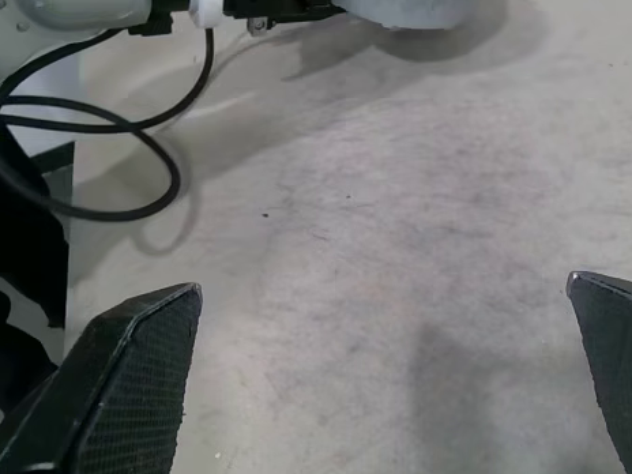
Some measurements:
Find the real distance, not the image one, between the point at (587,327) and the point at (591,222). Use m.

That's roughly 0.134 meters.

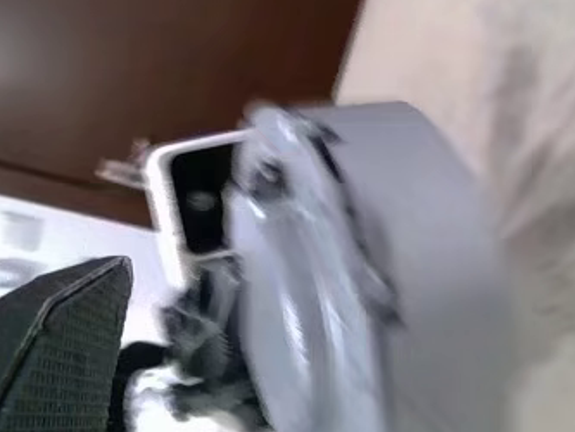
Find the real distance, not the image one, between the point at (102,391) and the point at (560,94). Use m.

That's roughly 0.257 meters.

